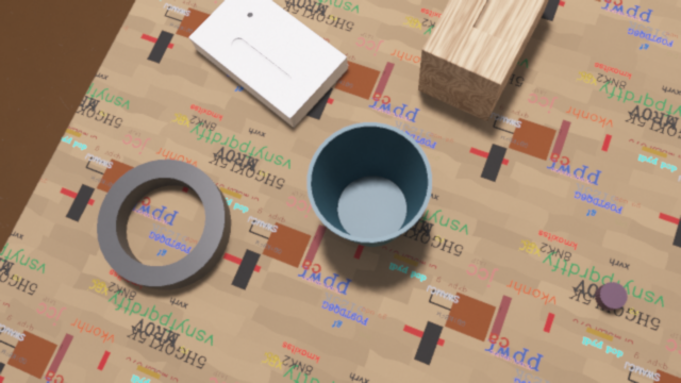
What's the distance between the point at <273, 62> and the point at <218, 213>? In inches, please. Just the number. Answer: 6
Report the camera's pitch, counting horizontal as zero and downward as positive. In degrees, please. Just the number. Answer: 74
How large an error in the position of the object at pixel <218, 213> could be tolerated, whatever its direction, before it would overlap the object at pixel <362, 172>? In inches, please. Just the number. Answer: 3
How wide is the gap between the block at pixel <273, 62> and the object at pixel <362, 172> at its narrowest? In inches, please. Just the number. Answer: 3
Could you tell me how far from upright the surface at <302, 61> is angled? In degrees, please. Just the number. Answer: 90
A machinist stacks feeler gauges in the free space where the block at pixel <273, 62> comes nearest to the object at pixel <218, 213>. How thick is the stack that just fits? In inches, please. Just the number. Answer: 3
